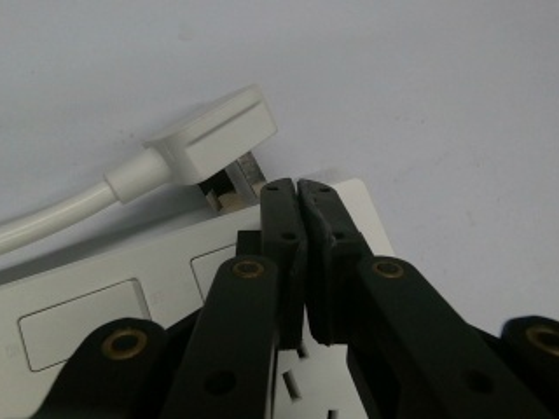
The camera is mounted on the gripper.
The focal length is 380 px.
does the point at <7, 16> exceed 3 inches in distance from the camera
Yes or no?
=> yes
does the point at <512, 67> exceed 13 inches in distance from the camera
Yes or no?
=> no
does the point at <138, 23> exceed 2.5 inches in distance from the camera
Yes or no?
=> yes
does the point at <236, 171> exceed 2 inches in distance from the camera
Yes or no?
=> yes
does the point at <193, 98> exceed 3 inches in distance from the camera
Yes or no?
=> yes
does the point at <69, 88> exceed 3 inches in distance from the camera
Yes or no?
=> yes
